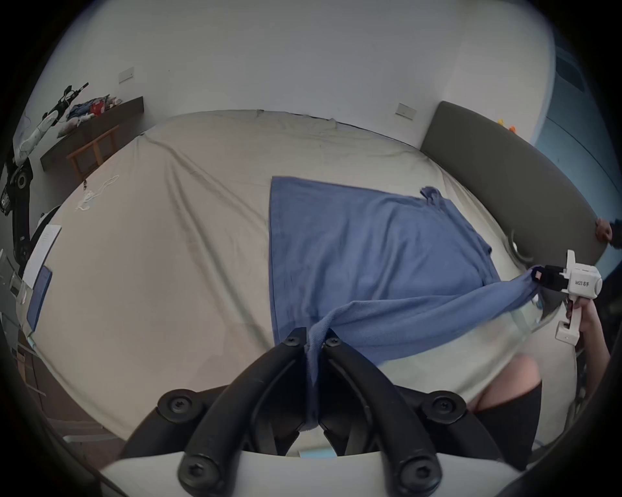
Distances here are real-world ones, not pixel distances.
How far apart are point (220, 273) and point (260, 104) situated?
1237mm

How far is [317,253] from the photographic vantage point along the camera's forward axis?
0.30m

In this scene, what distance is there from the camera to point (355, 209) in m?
0.41

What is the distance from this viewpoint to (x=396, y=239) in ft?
1.19

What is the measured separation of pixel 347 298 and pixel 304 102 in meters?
1.27

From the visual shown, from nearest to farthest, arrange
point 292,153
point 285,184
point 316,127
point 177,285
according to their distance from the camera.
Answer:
1. point 177,285
2. point 285,184
3. point 292,153
4. point 316,127

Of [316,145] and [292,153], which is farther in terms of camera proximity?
[316,145]

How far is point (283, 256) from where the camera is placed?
0.29 meters

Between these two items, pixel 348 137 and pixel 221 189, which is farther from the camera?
pixel 348 137

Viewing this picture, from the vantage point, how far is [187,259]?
0.25m

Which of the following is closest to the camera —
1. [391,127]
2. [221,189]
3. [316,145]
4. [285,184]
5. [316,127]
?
[221,189]

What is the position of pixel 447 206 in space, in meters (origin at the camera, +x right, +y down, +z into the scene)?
(0.473, -0.148, 0.515)

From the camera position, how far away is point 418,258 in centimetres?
34.2

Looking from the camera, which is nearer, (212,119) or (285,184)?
(285,184)

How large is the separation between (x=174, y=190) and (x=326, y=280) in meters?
0.40

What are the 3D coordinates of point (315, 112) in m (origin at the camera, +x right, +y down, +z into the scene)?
(0.026, -0.937, 1.039)

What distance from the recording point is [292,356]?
0.08 metres

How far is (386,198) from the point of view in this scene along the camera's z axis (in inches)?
18.41

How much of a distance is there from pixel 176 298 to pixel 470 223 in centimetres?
90.3

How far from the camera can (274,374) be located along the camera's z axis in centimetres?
6.4

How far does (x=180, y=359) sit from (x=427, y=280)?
0.42 m

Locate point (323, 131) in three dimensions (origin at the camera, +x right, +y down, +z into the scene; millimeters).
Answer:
(62, -596, 811)

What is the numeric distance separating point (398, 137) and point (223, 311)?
1591 mm
